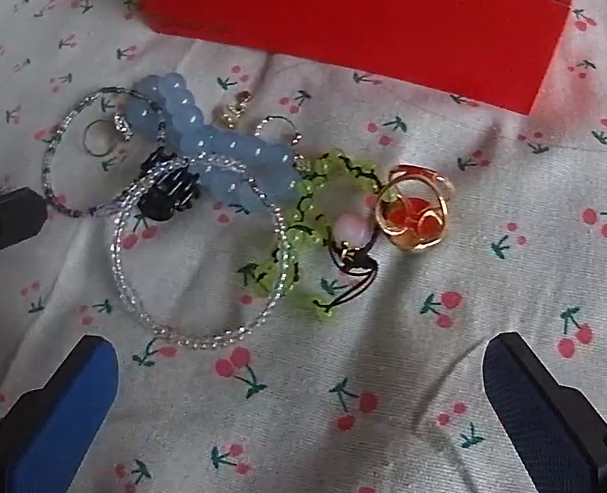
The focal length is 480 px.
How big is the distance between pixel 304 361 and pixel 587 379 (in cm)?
8.8

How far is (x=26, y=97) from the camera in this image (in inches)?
8.02

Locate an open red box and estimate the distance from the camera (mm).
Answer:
(339, 32), 168 mm

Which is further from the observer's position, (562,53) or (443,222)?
(562,53)

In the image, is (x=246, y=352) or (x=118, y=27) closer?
(x=246, y=352)

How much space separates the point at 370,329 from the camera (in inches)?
5.70

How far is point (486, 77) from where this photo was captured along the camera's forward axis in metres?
0.16

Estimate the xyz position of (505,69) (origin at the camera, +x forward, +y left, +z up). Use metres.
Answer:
(0.152, -0.072, 0.062)

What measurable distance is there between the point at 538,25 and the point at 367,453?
13.9 cm

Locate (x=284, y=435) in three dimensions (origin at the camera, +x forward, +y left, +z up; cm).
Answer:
(13.2, 0.5, -5.5)

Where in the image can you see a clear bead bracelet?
(118,262)

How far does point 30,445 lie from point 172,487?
6.8cm

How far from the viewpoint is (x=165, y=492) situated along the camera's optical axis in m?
0.12

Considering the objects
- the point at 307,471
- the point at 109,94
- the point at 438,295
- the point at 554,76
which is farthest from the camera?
the point at 109,94

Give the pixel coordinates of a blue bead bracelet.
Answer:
[221, 148]

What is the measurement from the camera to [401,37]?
0.16 m

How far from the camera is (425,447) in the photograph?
0.12 metres

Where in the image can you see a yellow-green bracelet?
(299,226)

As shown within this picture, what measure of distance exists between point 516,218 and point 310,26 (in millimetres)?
104

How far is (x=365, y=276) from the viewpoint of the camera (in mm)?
152

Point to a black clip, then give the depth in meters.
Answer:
[166,193], 0.161 meters

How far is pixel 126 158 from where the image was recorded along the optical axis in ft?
0.60
